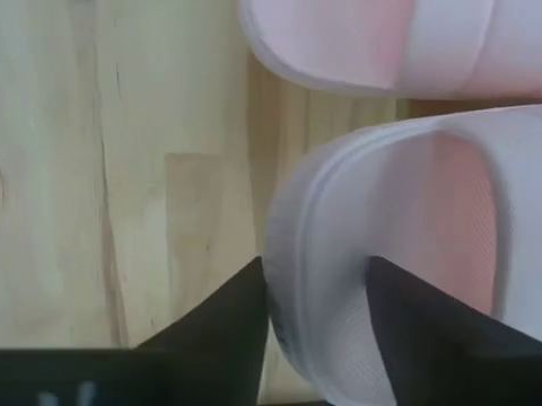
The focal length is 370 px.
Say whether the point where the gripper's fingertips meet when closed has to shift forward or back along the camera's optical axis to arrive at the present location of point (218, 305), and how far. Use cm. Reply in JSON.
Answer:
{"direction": "back", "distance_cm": 3.5}

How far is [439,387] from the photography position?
0.07m

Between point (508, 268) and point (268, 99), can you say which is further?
point (268, 99)

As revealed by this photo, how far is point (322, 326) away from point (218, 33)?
24.5 centimetres

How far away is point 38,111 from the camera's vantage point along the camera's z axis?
0.920 ft

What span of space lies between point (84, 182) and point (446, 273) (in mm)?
276

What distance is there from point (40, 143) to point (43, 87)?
0.04 m

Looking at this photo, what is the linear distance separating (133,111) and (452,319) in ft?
0.91

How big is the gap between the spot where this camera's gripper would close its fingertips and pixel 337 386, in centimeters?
3.6

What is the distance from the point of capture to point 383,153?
109mm

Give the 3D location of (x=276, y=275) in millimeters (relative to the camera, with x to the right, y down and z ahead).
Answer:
(1, 20, 101)

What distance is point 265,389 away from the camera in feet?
1.26

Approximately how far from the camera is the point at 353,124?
31.0 cm

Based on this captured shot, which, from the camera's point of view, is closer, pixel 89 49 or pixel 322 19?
pixel 322 19

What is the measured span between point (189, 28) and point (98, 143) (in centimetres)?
11.2

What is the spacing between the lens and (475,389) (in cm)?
5.4

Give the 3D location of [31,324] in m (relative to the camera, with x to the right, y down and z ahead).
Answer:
(-0.212, 0.108, 0.331)

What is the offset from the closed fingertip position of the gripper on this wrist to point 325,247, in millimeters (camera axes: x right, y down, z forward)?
(0, -7, -6)

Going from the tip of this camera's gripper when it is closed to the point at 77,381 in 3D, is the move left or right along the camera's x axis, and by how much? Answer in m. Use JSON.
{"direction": "left", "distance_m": 0.035}

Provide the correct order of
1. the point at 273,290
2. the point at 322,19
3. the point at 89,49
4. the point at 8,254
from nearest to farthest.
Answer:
the point at 273,290 → the point at 322,19 → the point at 89,49 → the point at 8,254

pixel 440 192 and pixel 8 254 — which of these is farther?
pixel 8 254

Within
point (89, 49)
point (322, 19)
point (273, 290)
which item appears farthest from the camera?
point (89, 49)

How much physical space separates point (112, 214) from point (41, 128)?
0.273 ft

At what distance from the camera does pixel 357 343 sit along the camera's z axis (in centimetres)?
11.0

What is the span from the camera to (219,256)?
1.090 feet

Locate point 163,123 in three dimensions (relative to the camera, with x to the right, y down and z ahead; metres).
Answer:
(-0.085, -0.063, 0.293)

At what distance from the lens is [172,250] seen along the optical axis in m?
0.33
